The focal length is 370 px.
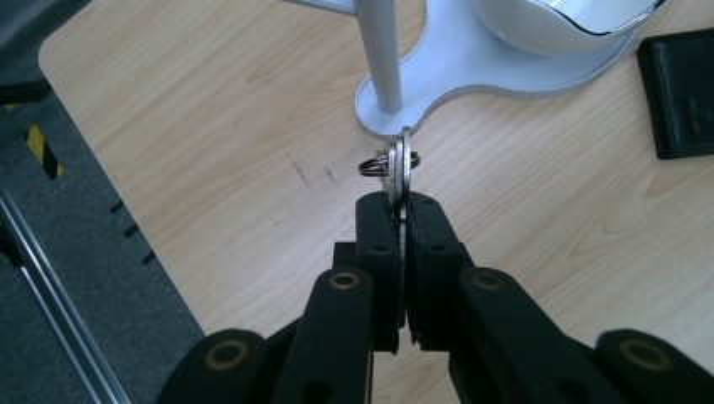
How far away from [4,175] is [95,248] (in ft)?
1.311

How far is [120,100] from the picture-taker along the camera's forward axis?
13.82 inches

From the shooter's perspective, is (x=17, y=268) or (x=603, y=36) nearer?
(x=603, y=36)

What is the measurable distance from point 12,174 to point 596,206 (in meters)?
1.491

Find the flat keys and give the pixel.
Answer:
(401, 165)

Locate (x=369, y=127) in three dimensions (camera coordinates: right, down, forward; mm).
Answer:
(10, -62, 300)

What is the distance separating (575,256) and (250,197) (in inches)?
10.53

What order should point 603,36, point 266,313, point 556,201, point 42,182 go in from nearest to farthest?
1. point 603,36
2. point 556,201
3. point 266,313
4. point 42,182

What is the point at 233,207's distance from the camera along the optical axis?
1.052 feet

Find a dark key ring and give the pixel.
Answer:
(374,167)

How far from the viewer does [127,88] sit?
0.351 meters

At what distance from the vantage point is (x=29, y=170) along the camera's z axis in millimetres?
1101

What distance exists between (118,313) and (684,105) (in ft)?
4.022

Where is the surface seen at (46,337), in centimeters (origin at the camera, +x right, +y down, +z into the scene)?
(-88.1, 38.3, 102.8)

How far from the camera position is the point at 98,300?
3.338ft

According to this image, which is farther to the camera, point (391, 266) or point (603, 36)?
point (603, 36)

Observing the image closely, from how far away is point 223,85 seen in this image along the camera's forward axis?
1.106 ft

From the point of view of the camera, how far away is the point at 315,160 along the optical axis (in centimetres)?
31.6

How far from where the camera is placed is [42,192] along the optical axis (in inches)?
42.68
